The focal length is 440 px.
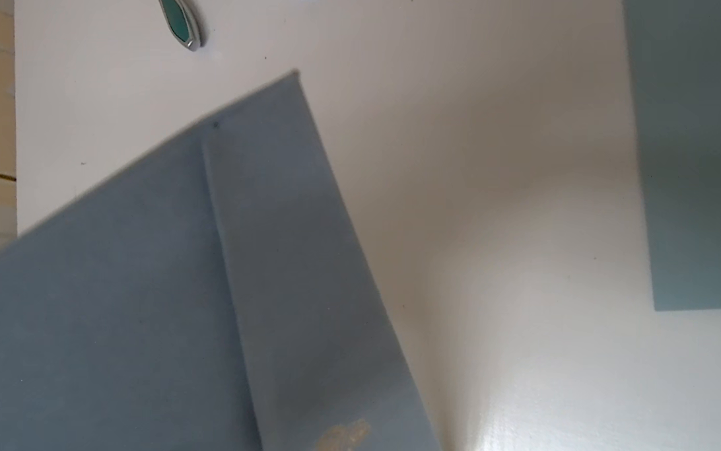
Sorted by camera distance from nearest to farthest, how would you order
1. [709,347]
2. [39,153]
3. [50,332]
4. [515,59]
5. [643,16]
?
[50,332] < [709,347] < [643,16] < [515,59] < [39,153]

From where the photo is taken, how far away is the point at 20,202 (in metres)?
0.530

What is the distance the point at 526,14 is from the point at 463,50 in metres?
0.031

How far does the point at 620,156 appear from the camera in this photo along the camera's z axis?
0.641 ft

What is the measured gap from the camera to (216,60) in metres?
0.340

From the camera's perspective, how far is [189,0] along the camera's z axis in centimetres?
36.2

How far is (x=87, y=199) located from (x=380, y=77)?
0.203 metres

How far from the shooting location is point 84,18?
460 mm

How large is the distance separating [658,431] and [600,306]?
5.2 cm

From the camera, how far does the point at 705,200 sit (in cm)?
17.8

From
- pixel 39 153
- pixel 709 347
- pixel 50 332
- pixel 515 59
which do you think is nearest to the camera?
pixel 50 332

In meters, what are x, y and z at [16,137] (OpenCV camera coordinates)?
(-0.416, -0.097, 0.542)

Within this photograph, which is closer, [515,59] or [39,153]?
[515,59]

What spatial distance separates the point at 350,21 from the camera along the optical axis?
0.903ft

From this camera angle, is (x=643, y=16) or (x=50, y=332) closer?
(x=50, y=332)

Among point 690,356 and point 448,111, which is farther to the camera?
point 448,111

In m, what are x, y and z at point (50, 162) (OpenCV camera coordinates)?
(-0.341, -0.063, 0.491)

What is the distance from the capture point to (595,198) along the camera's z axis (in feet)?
0.653

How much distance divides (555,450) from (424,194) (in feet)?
0.436

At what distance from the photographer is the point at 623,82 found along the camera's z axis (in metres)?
0.197

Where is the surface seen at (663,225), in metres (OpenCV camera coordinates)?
(0.123, 0.001, 0.185)

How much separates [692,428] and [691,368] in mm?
22

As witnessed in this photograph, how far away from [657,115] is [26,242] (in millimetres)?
216
